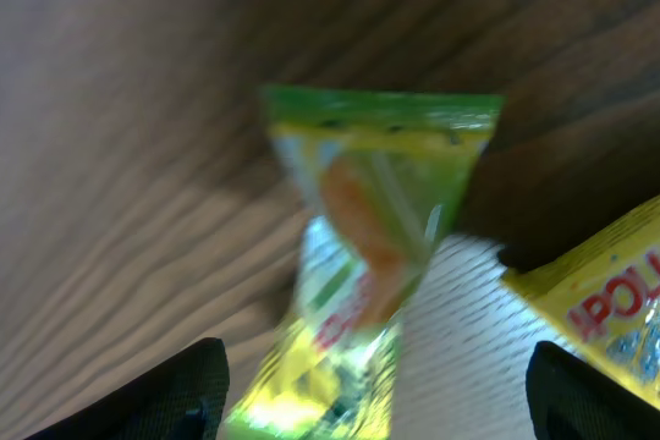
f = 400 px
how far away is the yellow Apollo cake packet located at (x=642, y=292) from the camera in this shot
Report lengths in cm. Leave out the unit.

9.2

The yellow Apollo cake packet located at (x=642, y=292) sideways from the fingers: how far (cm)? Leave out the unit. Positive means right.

6.3

